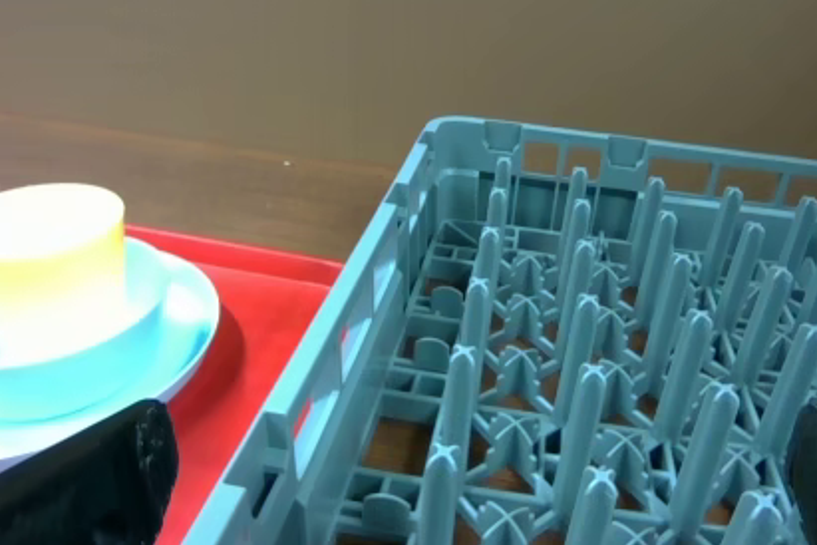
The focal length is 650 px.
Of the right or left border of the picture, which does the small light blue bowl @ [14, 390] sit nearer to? Left.
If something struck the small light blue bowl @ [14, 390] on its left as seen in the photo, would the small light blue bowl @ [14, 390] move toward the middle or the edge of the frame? The middle.
